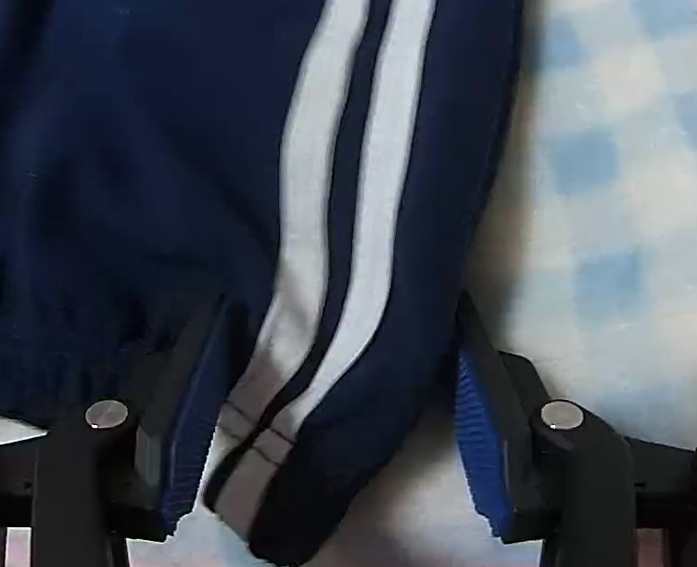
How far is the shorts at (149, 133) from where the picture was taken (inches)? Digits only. 5.9
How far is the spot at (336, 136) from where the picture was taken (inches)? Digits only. 5.2
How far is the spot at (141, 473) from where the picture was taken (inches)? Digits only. 2.9
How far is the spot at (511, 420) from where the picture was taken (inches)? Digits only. 3.3
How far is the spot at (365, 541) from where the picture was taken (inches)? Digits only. 4.4
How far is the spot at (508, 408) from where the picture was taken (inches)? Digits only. 3.3
